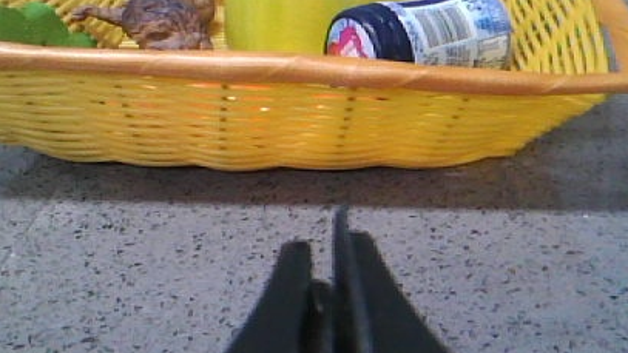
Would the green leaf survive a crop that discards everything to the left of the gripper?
no
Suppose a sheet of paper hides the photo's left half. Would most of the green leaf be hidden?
yes
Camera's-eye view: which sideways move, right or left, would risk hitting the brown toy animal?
left
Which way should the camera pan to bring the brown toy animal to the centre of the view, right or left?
left
